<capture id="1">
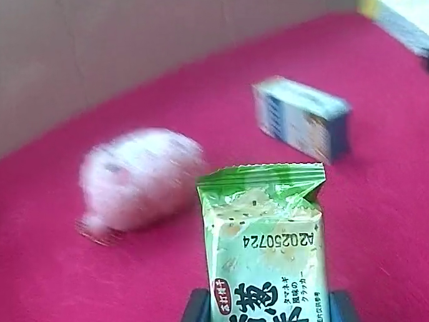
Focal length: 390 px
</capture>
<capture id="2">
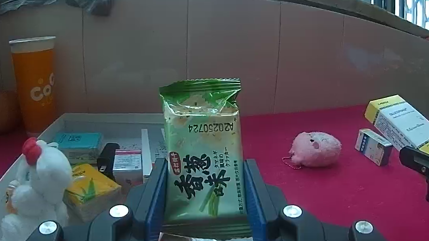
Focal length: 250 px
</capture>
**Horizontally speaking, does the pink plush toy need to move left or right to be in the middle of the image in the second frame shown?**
left

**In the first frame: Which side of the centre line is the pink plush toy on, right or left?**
left

